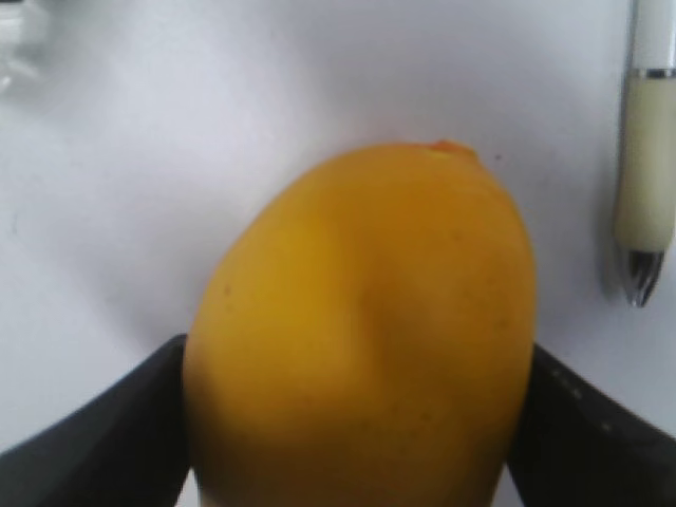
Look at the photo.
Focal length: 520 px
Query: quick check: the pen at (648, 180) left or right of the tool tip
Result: The answer is right.
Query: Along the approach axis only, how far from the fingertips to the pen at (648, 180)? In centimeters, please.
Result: Still 1.1 centimeters.
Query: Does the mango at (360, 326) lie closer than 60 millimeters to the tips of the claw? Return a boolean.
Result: true
